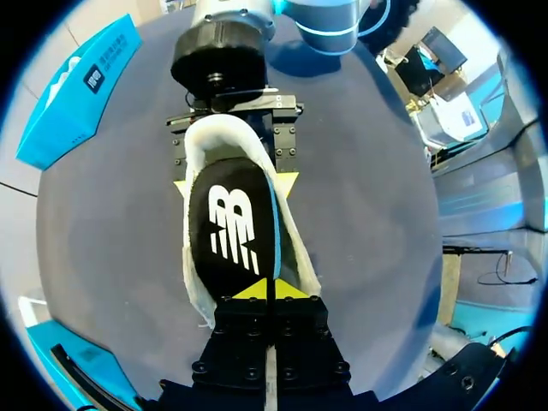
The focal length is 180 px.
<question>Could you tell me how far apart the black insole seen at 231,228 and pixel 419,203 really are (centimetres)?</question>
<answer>30.6 cm.</answer>
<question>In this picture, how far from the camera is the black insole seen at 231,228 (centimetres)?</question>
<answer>10.7 cm.</answer>
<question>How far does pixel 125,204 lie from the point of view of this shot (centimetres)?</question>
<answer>18.9 cm.</answer>
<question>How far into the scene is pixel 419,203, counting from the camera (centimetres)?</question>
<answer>23.4 cm.</answer>
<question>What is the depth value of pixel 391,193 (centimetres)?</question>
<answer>22.9 cm.</answer>
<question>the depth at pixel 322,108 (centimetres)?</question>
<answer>23.8 cm.</answer>
